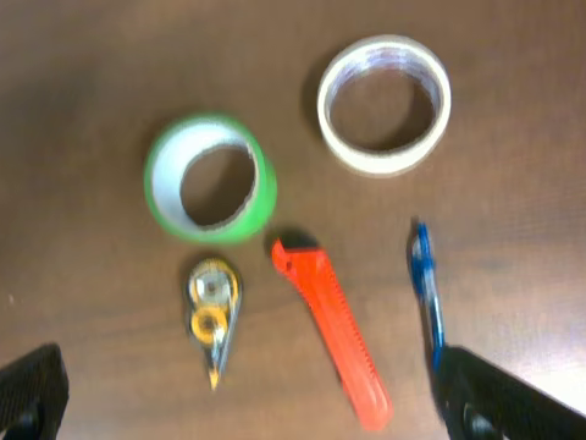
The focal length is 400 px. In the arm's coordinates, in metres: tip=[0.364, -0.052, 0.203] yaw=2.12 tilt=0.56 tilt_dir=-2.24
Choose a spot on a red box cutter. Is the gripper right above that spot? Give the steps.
Red box cutter: pixel (299, 258)
Where the gripper would land: (313, 291)
Error right in the image ≈ -0.010 m
Error up in the image ≈ 0.024 m
Image right, in the arm's axes = (cos(yaw), sin(yaw)) = (cos(2.12), sin(2.12)) = (-0.522, 0.853)
Image up, in the arm's axes = (-sin(yaw), cos(yaw)) = (-0.853, -0.522)
Move = error right × image right + error up × image up = -0.010 × (-0.522, 0.853) + 0.024 × (-0.853, -0.522) = (-0.015, -0.021) m
New position = tip + move = (0.364, -0.052) + (-0.015, -0.021) = (0.349, -0.073) m
Length of the move = √((-0.015)² + (-0.021)²) = 0.026 m
Lined up (within 0.02 m)? 0.026 ≥ 0.02, so no
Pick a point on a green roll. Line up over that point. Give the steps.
Green roll: pixel (204, 133)
Where the gripper would land: (313, 291)
Error right in the image ≈ -0.081 m
Error up in the image ≈ 0.117 m
Image right, in the arm's axes = (cos(yaw), sin(yaw)) = (cos(2.12), sin(2.12)) = (-0.522, 0.853)
Image up, in the arm's axes = (-sin(yaw), cos(yaw)) = (-0.853, -0.522)
Move = error right × image right + error up × image up = -0.081 × (-0.522, 0.853) + 0.117 × (-0.853, -0.522) = (-0.058, -0.130) m
New position = tip + move = (0.364, -0.052) + (-0.058, -0.130) = (0.306, -0.182) m
Length of the move = √((-0.058)² + (-0.130)²) = 0.142 m
Lined up already (within 0.02 m)? 0.142 ≥ 0.02, so no
